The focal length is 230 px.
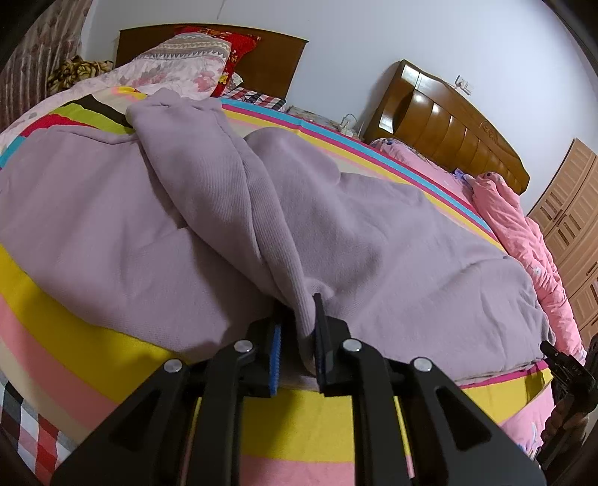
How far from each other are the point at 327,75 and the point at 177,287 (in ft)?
5.282

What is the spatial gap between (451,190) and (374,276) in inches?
48.52

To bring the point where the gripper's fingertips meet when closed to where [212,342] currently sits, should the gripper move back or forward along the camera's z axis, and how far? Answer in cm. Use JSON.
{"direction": "back", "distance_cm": 2.8}

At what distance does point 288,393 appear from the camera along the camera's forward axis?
0.331 feet

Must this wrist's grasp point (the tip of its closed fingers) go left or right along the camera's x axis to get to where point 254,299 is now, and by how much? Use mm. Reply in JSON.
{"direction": "left", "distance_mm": 24}

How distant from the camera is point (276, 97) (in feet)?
4.295

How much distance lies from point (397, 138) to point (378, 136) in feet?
0.447

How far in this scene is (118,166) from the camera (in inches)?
5.78

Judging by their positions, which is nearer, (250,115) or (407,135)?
(250,115)

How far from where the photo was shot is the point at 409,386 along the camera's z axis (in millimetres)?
62

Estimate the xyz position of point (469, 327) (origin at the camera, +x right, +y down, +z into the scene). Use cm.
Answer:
(16.4, 7.7, 16.4)

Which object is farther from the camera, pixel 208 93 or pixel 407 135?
pixel 407 135

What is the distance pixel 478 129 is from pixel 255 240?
2025 millimetres

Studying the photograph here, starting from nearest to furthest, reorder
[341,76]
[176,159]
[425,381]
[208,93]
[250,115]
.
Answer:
[425,381]
[176,159]
[250,115]
[208,93]
[341,76]

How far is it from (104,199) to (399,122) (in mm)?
1597

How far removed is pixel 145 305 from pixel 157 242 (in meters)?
0.043

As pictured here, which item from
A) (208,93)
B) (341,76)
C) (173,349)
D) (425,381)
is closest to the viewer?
(425,381)

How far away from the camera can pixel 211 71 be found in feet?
2.595

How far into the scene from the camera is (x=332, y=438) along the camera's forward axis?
8.8 centimetres

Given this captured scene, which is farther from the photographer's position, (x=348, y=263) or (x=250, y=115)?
(x=250, y=115)

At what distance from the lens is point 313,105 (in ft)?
4.502

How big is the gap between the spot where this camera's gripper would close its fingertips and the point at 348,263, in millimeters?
44

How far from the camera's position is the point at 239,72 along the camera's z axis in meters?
1.161

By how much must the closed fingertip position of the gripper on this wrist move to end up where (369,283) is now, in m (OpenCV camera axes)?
(0.046, -0.011, 0.012)

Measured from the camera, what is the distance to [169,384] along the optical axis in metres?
0.055

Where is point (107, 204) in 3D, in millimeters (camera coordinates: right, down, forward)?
(-137, -31, 123)

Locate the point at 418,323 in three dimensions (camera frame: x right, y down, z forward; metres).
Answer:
(0.092, 0.058, 0.150)
